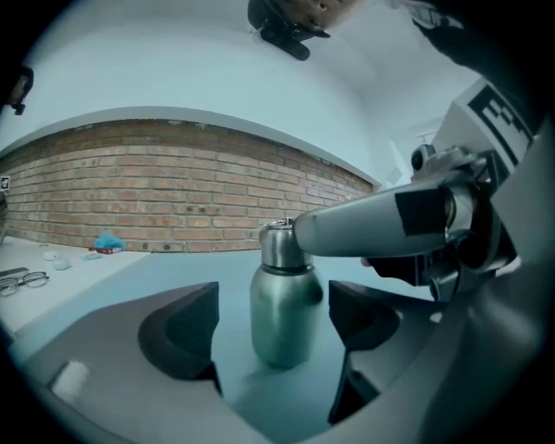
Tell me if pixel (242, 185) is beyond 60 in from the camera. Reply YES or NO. NO
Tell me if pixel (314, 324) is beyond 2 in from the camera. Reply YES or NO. YES
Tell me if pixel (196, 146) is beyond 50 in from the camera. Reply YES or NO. NO
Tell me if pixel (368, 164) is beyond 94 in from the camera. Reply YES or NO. NO
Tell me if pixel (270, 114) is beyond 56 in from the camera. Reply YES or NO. NO
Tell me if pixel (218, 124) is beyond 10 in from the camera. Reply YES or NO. YES
